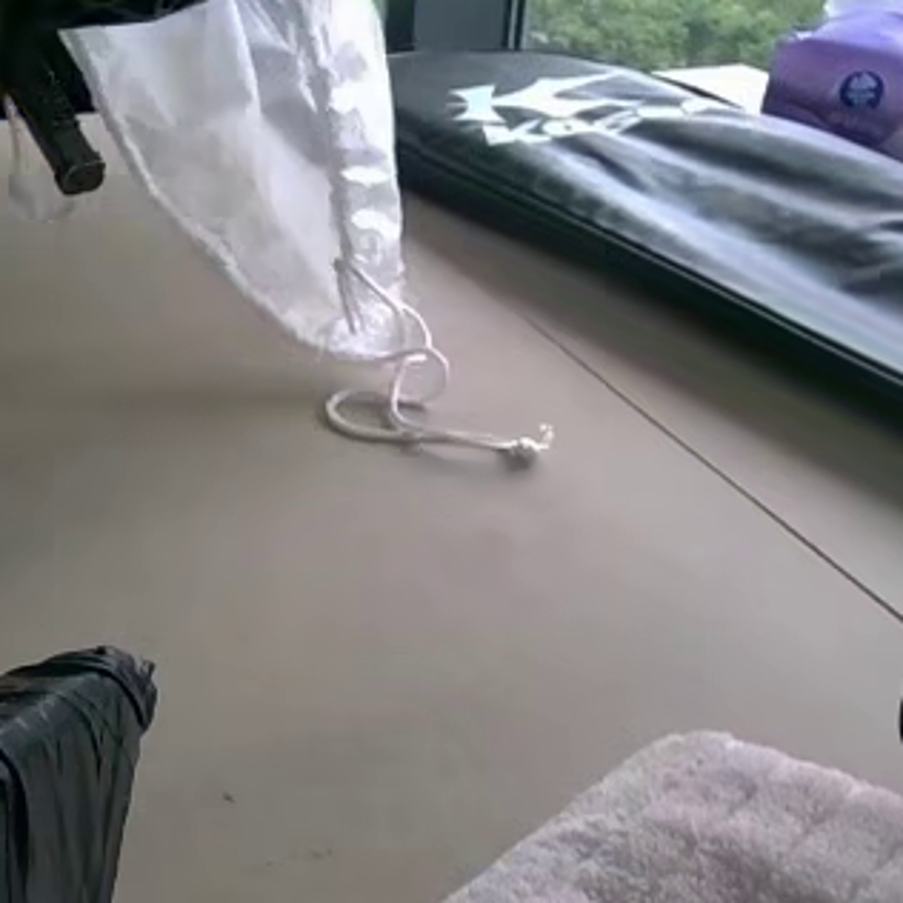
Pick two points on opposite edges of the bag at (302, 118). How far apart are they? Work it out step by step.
Actual size ≈ 9.4 cm
Opposite edges: (183, 233), (383, 41)
Apparent size = √((383 - 183)² + (233 - 41)²) = 277 px
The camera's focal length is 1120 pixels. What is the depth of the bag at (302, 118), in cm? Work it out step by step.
Distance = focal length · actual size / apparent size = 1120 · 9.4 / 277 = 38.0 cm
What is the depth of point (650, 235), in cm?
45.3
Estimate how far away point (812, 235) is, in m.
0.462
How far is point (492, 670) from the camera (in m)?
0.296
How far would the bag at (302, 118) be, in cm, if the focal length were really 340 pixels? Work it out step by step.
Distance = focal length · actual size / apparent size = 340 · 9.4 / 277 = 11.5 cm
